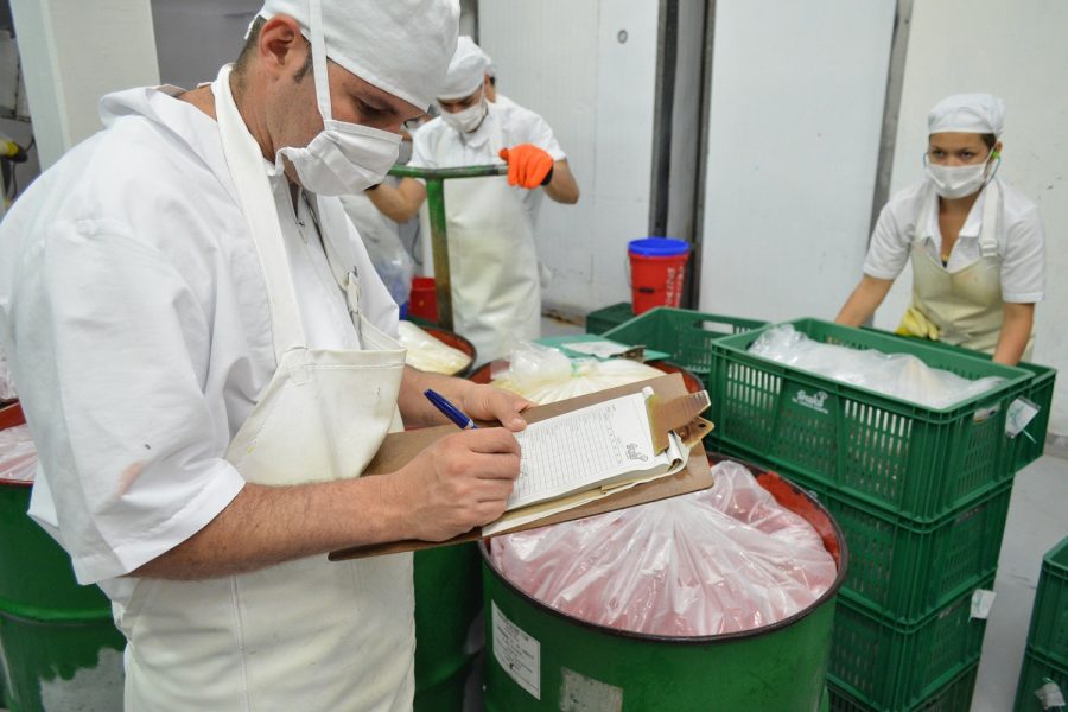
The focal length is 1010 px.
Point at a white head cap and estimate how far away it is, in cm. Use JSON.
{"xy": [967, 114], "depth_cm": 219.4}
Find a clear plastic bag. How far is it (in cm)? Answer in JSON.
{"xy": [675, 561], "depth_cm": 142.0}
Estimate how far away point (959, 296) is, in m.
2.38
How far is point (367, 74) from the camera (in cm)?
111.0
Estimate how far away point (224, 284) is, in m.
1.05
